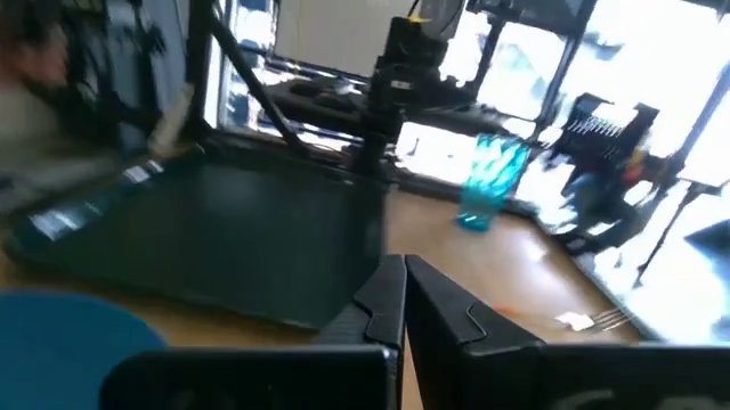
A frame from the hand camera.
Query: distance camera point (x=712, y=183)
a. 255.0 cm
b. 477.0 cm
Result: a.
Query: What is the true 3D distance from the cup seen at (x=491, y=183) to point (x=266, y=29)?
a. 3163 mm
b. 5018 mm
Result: a.
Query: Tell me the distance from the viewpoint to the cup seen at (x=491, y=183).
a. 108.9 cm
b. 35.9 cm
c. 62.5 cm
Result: c.
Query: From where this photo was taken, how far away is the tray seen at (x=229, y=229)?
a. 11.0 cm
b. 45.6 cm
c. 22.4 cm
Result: b.
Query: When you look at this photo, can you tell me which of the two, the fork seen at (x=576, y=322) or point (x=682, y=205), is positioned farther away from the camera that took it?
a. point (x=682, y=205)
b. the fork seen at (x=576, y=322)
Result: a.
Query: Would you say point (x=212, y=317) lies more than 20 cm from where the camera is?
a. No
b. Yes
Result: b.
